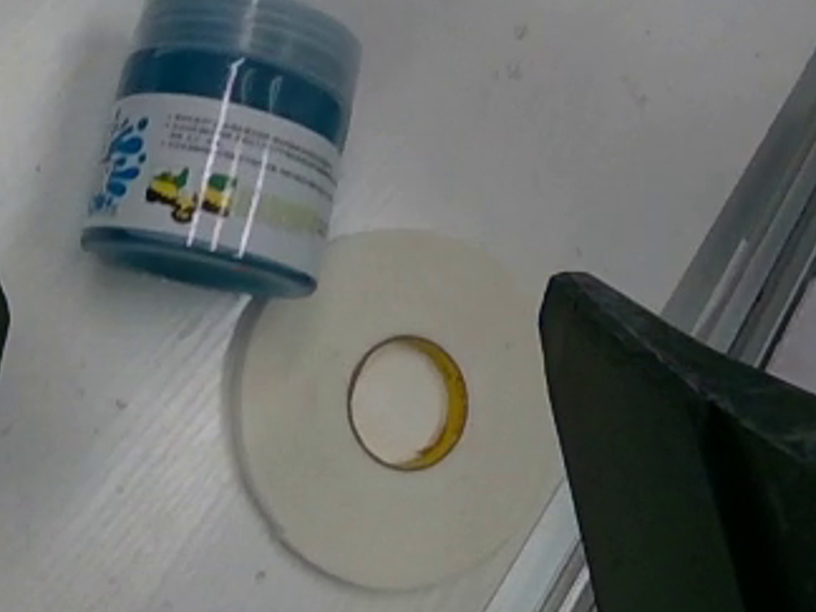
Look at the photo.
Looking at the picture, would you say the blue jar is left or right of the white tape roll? Left
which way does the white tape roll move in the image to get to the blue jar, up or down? Up
